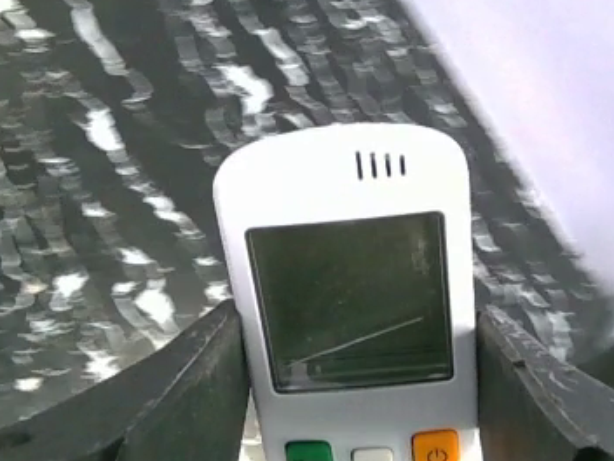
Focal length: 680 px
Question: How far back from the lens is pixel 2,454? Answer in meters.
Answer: 0.067 meters.

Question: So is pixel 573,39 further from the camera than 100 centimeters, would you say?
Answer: Nope.

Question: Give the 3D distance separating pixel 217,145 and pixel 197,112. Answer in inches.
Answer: 1.0 inches.

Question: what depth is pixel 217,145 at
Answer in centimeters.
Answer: 46.9 centimeters.

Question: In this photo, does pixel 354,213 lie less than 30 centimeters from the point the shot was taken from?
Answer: Yep.

